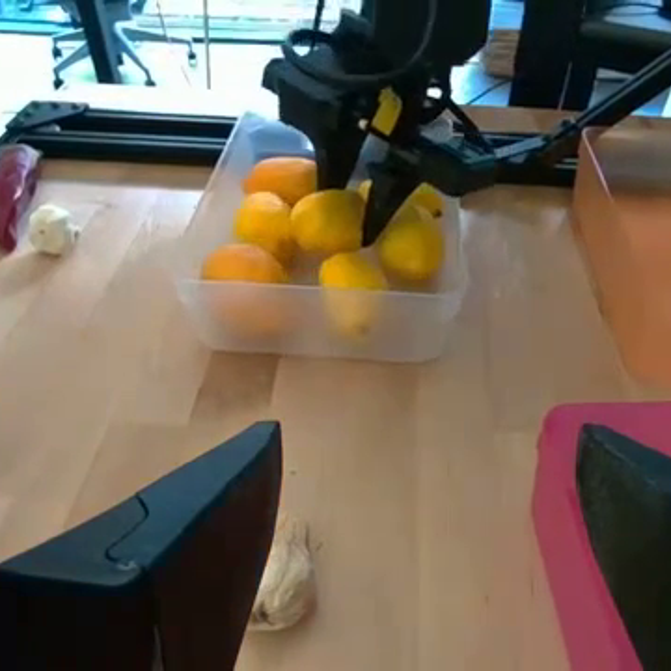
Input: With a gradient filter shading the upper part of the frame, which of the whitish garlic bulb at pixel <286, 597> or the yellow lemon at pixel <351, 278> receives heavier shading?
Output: the yellow lemon
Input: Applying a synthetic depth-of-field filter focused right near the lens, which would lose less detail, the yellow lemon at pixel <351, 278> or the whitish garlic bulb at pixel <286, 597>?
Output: the whitish garlic bulb
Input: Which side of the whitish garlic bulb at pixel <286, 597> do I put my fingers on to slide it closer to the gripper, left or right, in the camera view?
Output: left
